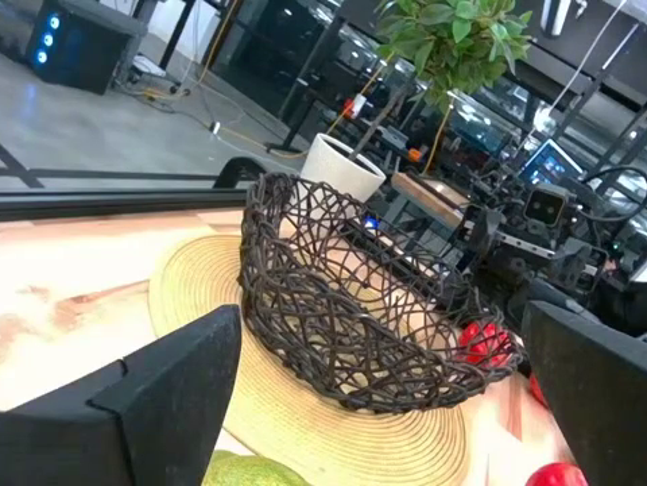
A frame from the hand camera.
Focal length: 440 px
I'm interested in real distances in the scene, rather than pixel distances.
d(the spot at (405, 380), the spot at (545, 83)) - 515 cm
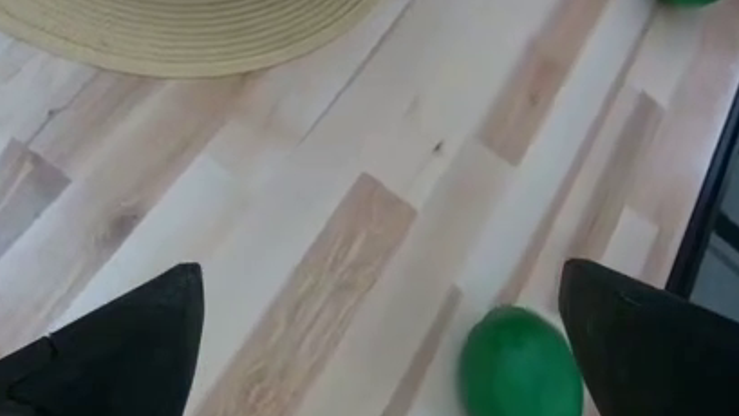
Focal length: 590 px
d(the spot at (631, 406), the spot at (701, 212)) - 45 cm
